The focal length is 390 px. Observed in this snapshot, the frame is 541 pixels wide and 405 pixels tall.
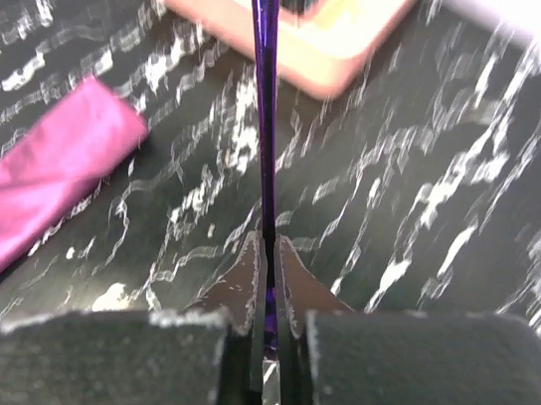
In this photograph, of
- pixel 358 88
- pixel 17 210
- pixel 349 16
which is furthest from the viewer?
pixel 358 88

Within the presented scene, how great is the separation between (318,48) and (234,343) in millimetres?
337

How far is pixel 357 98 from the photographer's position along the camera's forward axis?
42.2 cm

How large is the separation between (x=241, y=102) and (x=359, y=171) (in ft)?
0.473

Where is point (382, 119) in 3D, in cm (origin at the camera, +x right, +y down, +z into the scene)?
(12.0, -8.9, 41.5)

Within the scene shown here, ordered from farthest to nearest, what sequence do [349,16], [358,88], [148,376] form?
[358,88] → [349,16] → [148,376]

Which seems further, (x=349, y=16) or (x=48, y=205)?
(x=349, y=16)

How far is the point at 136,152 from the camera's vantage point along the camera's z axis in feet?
1.276

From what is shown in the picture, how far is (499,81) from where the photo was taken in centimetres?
44.0

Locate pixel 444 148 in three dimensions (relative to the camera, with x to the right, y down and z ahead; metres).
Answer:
(0.183, -0.057, 0.405)

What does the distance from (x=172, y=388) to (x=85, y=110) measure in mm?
395

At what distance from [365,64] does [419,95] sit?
7.0cm

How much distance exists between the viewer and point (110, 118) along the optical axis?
0.370 m

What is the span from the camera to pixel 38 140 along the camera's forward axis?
0.365 meters

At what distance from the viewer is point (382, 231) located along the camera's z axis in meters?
0.370

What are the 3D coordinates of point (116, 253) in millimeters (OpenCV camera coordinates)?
(-138, 46, 353)

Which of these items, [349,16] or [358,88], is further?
[358,88]

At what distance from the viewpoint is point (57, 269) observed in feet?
1.134

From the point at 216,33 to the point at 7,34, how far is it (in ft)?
0.775

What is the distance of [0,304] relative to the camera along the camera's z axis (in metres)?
0.333

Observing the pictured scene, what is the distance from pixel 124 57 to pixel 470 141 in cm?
38.9

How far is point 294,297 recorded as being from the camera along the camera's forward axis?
0.287 feet
